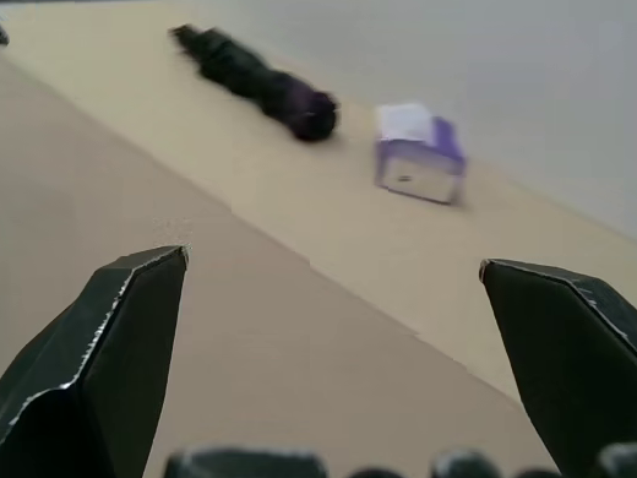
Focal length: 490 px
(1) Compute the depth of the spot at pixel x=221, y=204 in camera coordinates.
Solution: 422 millimeters
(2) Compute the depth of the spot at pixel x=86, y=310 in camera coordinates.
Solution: 67 millimeters
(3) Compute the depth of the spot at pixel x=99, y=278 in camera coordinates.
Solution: 75 millimeters
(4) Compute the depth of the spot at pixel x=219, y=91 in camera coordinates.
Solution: 641 millimeters
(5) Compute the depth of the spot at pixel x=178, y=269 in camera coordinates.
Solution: 98 millimeters
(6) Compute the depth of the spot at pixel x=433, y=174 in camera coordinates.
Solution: 521 millimeters
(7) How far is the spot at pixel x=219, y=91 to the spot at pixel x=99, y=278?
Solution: 609 millimeters
